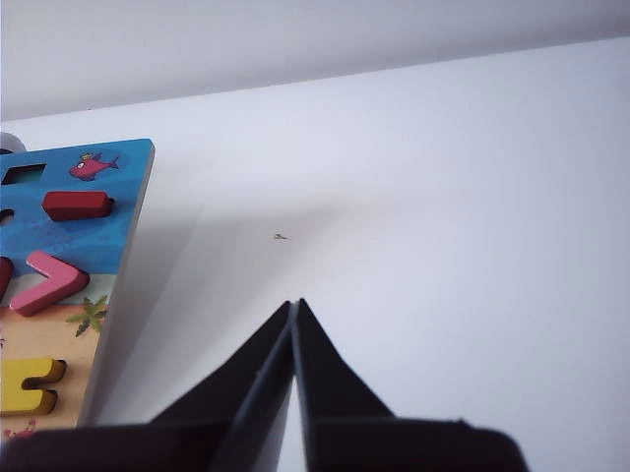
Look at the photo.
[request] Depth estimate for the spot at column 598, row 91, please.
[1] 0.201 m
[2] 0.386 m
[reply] [2] 0.386 m
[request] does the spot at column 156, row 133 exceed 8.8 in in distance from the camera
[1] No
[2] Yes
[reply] [2] Yes
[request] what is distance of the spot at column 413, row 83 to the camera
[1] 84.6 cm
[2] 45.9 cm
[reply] [2] 45.9 cm
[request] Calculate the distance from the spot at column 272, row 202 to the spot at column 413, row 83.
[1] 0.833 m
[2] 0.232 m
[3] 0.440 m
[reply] [2] 0.232 m
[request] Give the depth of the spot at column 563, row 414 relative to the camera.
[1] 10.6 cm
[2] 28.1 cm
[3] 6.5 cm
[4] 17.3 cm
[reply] [4] 17.3 cm
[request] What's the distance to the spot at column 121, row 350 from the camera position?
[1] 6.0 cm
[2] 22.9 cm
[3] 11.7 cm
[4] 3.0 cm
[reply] [2] 22.9 cm
